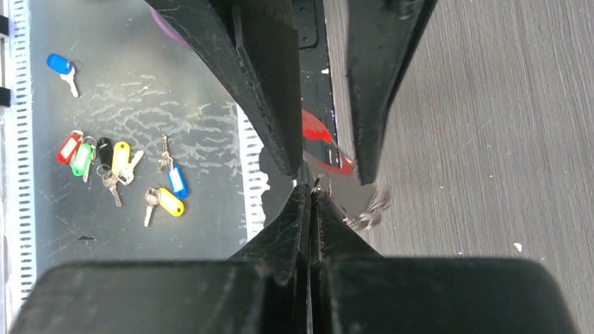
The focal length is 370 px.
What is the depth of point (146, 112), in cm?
51.8
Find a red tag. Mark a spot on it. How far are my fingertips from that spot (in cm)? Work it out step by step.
Where the fingertips would meet: at (311, 195), depth ≈ 14.9 cm
Red tag: at (72, 142), depth ≈ 53.4 cm
Ahead = object depth - fingertip depth = 53.4 - 14.9 = 38.5 cm
Right of the fingertips ≈ -35.3 cm
Down from the fingertips ≈ -2.8 cm
Distance = √(ahead² + right² + down²) = √(38.5² + (-35.3)² + (-2.8)²) = 52.3 cm
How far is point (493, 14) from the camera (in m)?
0.43
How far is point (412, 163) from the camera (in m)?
0.44
